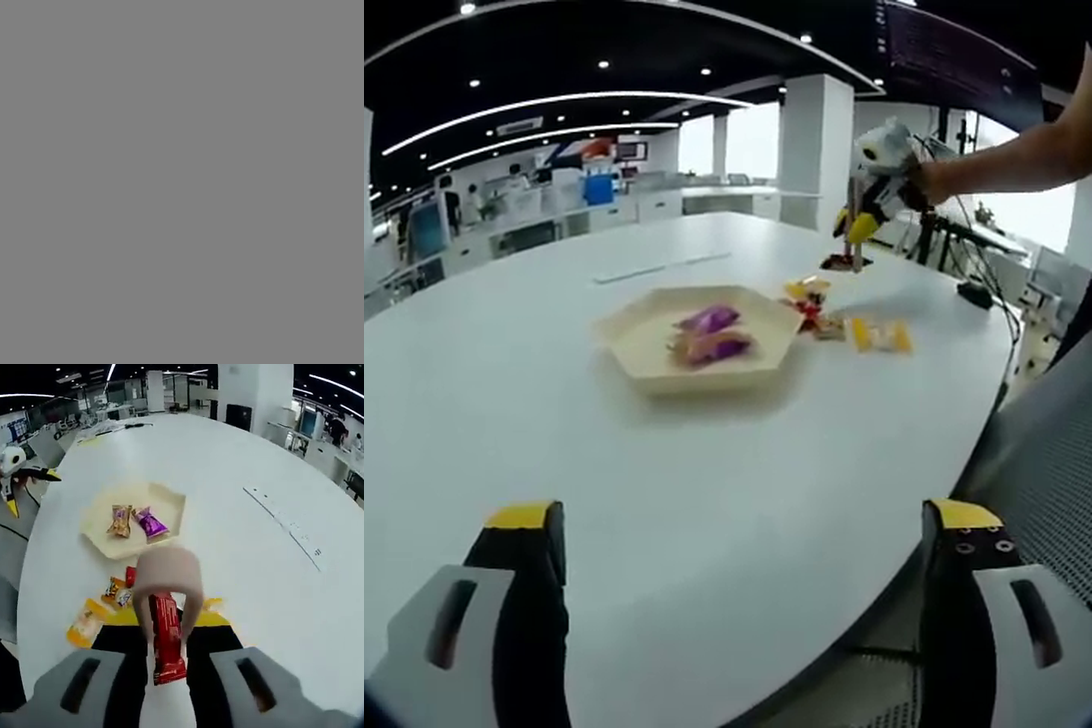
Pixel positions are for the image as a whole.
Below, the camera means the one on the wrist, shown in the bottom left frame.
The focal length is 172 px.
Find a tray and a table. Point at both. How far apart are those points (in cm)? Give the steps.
Tray: pixel (105, 542), depth: about 30.7 cm
Table: pixel (267, 598), depth: about 22.1 cm
Gap in the image plane: about 28.5 cm
Depth gap = 30.7 - 22.1 = 8.6 cm
Total distance = sqrt(gap in the image plane^2 + depth gap^2) = sqrt(28.5^2 + 8.6^2) = 29.8 cm
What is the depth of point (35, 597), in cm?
23.1
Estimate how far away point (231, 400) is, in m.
2.223
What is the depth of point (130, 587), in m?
0.244
